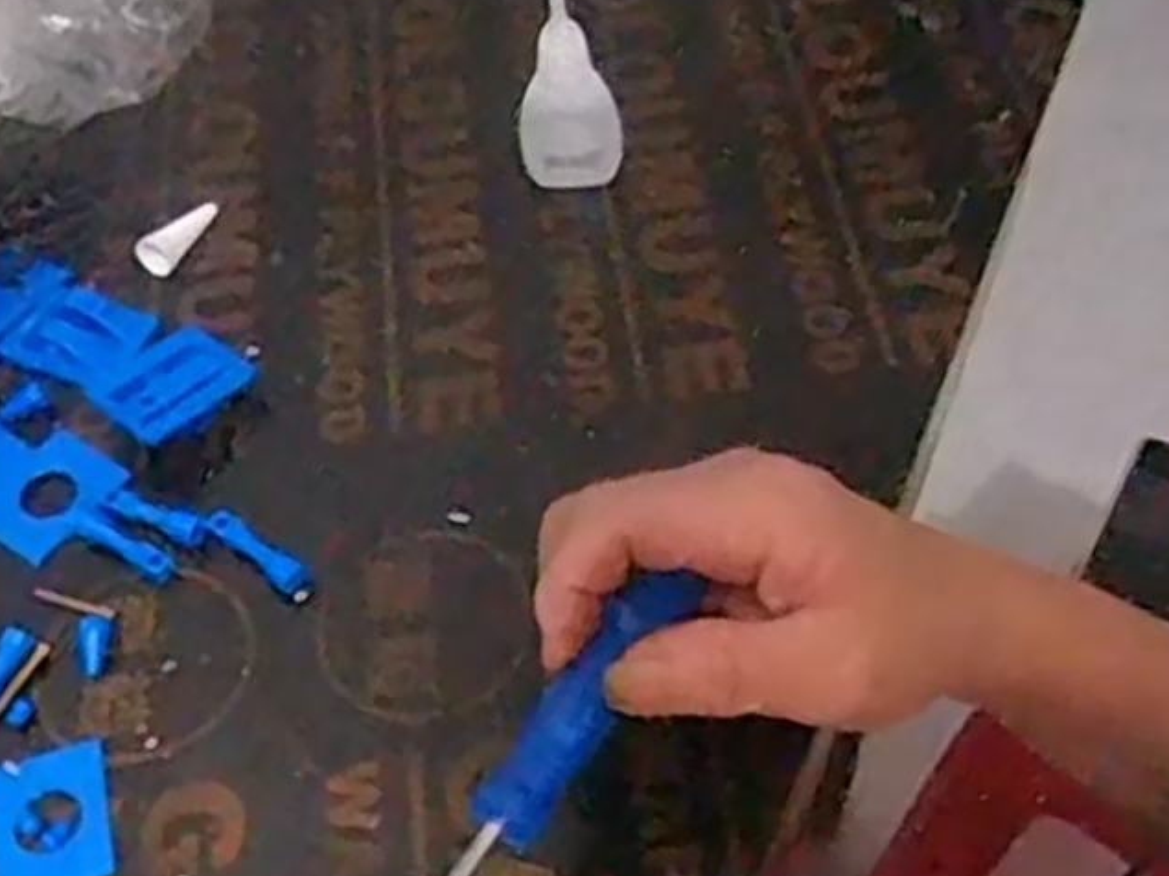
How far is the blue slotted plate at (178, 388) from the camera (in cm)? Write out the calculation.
Edge pixels: (233, 346), (137, 443)
Physical size ≈ 4.5 cm
Apparent size = sqrt((233 - 137)^2 + (443 - 346)^2) = 136 px
Focal length ≈ 1430 px
Depth = focal length * physical size / apparent size = 1430 * 4.5 / 136 = 47.3 cm
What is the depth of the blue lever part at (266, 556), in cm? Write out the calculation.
Edge pixels: (212, 512), (309, 594)
Physical size ≈ 3.9 cm
Apparent size = sqrt((309 - 212)^2 + (594 - 512)^2) = 127 px
Depth = focal length * physical size / apparent size = 1430 * 3.9 / 127 = 43.9 cm
